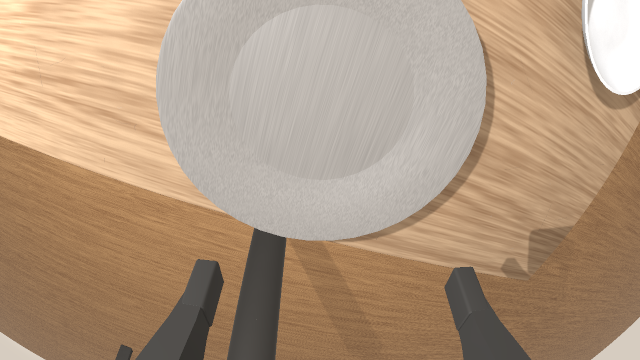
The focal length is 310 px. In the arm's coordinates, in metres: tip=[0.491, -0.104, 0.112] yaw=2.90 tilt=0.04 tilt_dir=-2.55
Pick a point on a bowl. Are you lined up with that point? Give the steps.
Bowl: at (613, 42)
Spot straight below the gripper: (327, 145)
Gap right in the image ~ 0.252 m
Gap up in the image ~ 0.125 m
Image right, in the arm's axes = (cos(yaw), sin(yaw)) = (cos(2.90), sin(2.90)) = (-0.971, 0.239)
Image up, in the arm's axes = (-sin(yaw), cos(yaw)) = (-0.239, -0.971)
Move = gap right * image right + gap up * image up = 0.252 * (-0.971, 0.239) + 0.125 * (-0.239, -0.971) = (-0.275, -0.061) m
Target = tip + move = (0.491, -0.104) + (-0.275, -0.061) = (0.216, -0.165) m
Distance to move = sqrt((-0.275)**2 + (-0.061)**2) = 0.282 m
Lined up (within 0.02 m)? 0.282 >= 0.02, so no
